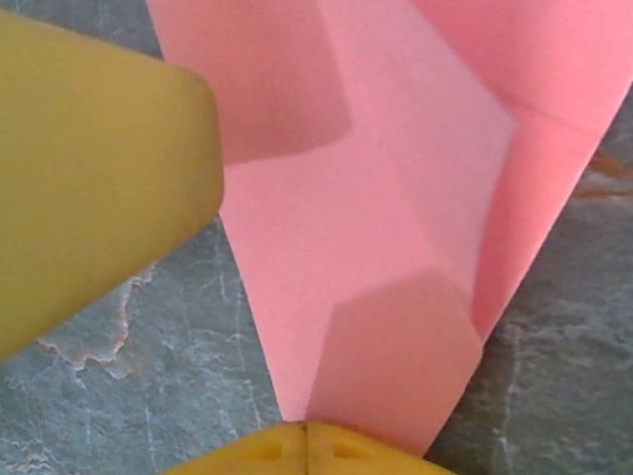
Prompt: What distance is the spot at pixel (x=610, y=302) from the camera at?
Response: roughly 2.6 in

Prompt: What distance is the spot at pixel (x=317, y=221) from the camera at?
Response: roughly 3.5 in

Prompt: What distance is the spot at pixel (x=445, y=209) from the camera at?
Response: roughly 3.0 in

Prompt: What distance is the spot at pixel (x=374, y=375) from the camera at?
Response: roughly 3.4 in

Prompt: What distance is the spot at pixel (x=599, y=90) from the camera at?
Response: roughly 2.6 in

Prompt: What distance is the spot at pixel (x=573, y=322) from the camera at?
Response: roughly 2.7 in

